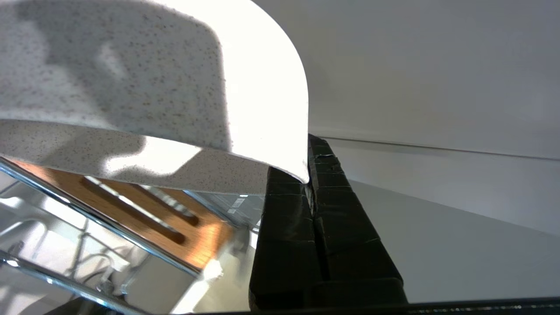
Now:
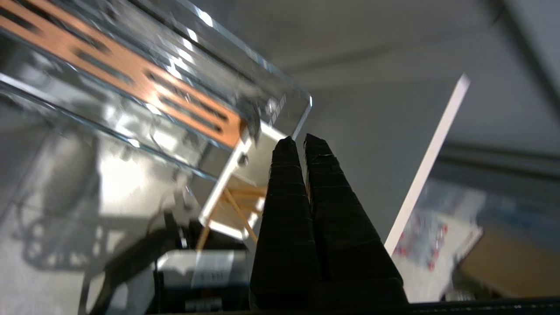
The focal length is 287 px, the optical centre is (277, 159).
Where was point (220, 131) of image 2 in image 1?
[181, 240]
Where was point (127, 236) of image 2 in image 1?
[43, 301]
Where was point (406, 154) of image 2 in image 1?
out of view
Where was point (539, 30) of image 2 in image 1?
out of view
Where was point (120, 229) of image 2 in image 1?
[36, 294]
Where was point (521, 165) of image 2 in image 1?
out of view
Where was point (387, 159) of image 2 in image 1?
out of view
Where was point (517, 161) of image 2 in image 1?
out of view
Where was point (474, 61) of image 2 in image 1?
out of view
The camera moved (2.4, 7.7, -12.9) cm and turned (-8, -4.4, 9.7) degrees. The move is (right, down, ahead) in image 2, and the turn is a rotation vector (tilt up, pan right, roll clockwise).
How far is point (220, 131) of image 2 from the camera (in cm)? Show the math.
In image 1: (181, 240)
Lens distortion: small
Without the rotation = (181, 240) rotated by (8, 4.4, -9.7) degrees = (218, 209)
Shift in y = 209 - 131 = 78 px
Pixels from centre = 209 - 159 = 50 px
Depth = (focal length × move down - pixels from centre × move ahead) / shift = (287 × 7.7 - 50 × (-12.9)) / 78 = (2209.9 - (-645)) / 78 = 2854.9 / 78 = 36.6 cm
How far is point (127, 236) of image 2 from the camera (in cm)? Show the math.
In image 1: (43, 301)
Lens distortion: small
Without the rotation = (43, 301) rotated by (8, 4.4, -9.7) degrees = (111, 279)
Shift in y = 279 - 236 = 43 px
Pixels from centre = 279 - 159 = 120 px
Depth = (focal length × move down - pixels from centre × move ahead) / shift = (287 × 7.7 - 120 × (-12.9)) / 43 = (2209.9 - (-1548)) / 43 = 3757.9 / 43 = 87.4 cm
